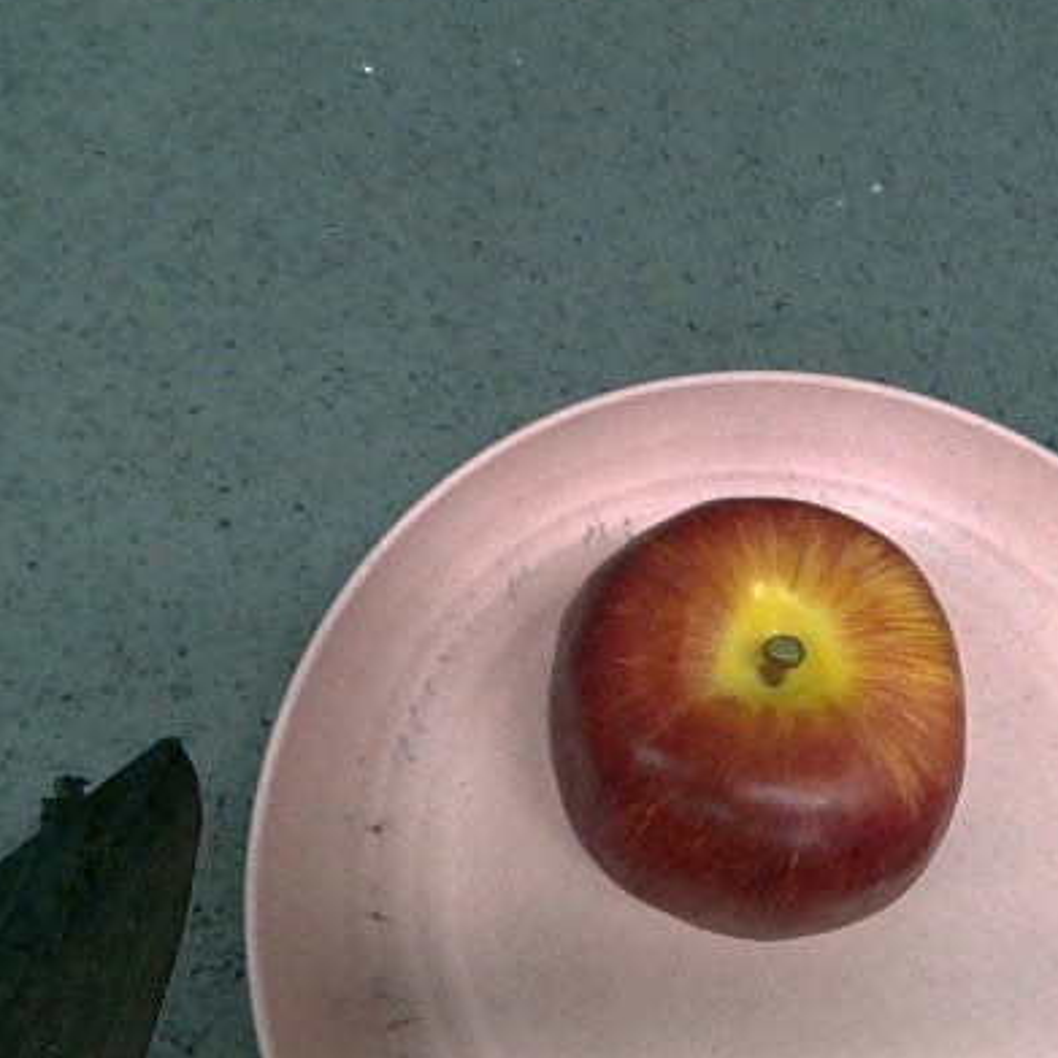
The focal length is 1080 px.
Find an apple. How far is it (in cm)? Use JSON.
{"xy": [759, 688], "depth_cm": 17.6}
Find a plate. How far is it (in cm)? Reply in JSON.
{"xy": [499, 1037], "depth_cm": 21.7}
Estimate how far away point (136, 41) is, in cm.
33.6
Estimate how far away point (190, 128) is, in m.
0.322
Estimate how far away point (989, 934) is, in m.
0.230
